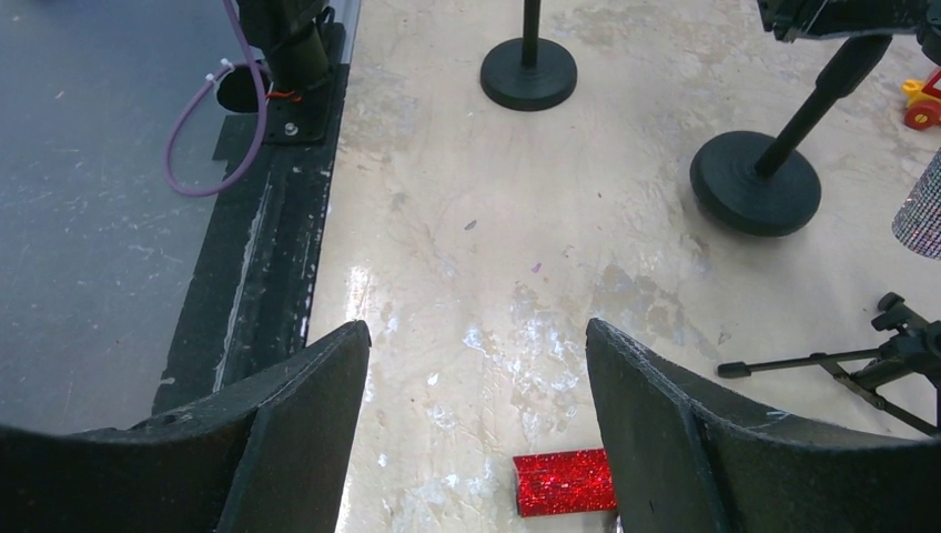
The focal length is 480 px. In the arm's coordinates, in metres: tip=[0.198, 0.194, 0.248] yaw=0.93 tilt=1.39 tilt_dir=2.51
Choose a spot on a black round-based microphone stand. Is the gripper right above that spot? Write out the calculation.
Black round-based microphone stand: at (755, 183)
Spot straight below the gripper: (487, 488)
Error right in the picture: about 0.240 m
Error up in the picture: about 0.238 m
Picture right, in the arm's axes = (cos(yaw), sin(yaw)) = (cos(0.93), sin(0.93)) = (0.598, 0.802)
Picture up, in the arm's axes = (-sin(yaw), cos(yaw)) = (-0.802, 0.598)
Move = error right * picture right + error up * picture up = 0.240 * (0.598, 0.802) + 0.238 * (-0.802, 0.598) = (-0.047, 0.335) m
Target = tip + move = (0.198, 0.194) + (-0.047, 0.335) = (0.151, 0.529) m
Distance to move = sqrt((-0.047)^2 + 0.335^2) = 0.338 m
Lined up (within 0.02 m)? 0.338 >= 0.02, so no
